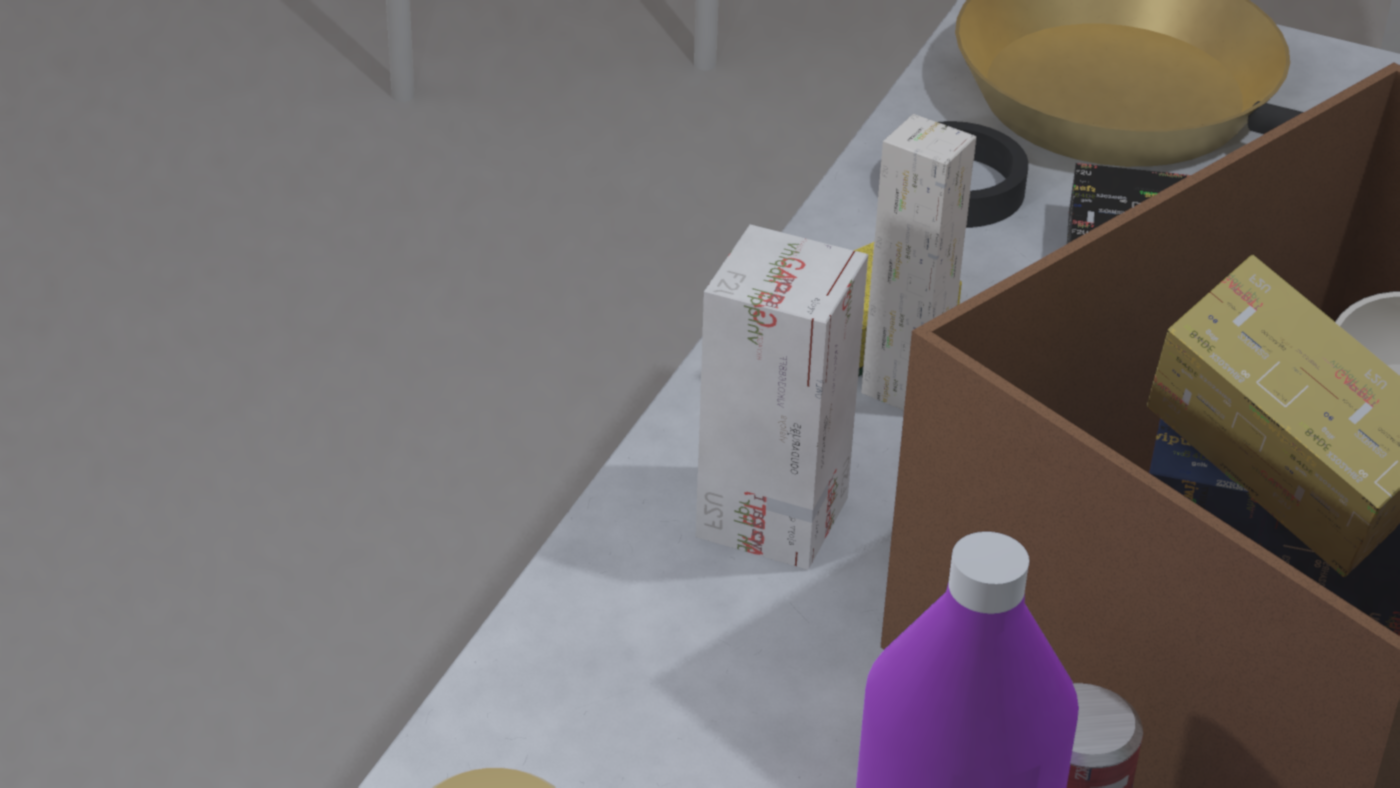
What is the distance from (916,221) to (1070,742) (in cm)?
50.2

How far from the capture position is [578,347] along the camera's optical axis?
2713 millimetres

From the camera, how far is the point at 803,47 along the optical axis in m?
3.207

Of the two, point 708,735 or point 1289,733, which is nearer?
point 1289,733

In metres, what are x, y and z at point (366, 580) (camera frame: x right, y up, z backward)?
(-0.319, -0.179, -2.422)

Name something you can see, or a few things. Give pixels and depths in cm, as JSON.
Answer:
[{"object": "box", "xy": [915, 245], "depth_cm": 147.8}]

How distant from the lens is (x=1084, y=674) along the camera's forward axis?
4.149 feet

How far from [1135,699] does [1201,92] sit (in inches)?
28.49

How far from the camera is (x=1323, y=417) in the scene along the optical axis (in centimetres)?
120.0

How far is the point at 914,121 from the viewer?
4.810ft

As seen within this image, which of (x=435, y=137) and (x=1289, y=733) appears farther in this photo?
(x=435, y=137)

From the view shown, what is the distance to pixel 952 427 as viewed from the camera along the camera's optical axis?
1.264m

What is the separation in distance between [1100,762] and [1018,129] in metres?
0.731

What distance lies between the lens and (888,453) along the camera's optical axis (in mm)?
1524

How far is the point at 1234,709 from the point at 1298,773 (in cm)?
4.1

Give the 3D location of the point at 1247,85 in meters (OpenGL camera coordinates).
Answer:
(0.399, 0.225, -1.842)

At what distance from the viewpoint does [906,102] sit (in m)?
1.831

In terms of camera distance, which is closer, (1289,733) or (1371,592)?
(1289,733)
